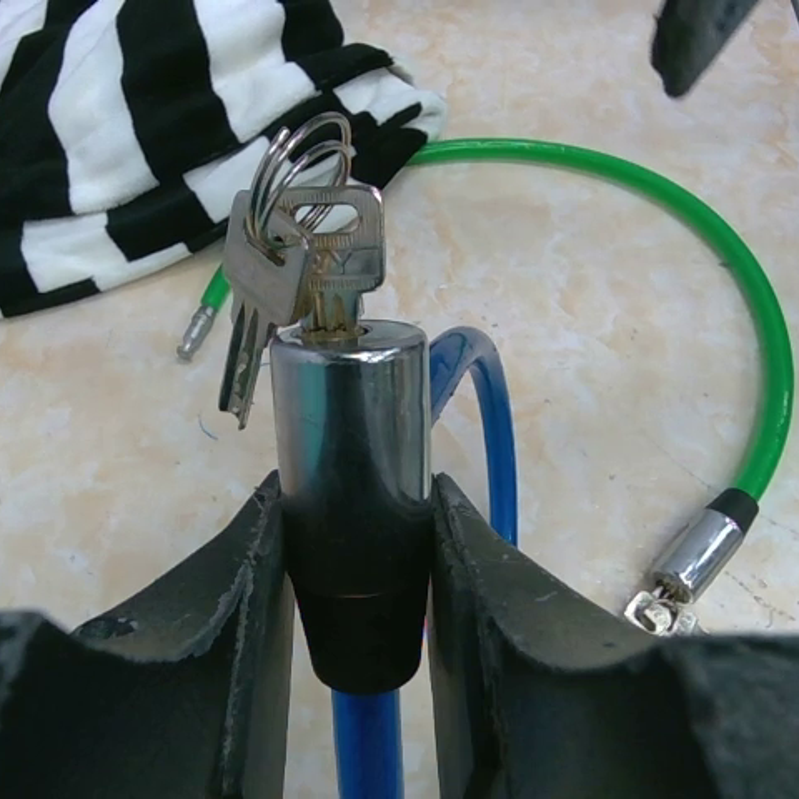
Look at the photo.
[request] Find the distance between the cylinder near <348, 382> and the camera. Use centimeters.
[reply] 10.2
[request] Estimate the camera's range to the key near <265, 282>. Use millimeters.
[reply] 109
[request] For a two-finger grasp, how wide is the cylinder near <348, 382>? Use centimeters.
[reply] 2.3
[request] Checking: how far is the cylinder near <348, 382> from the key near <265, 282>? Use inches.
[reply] 0.8
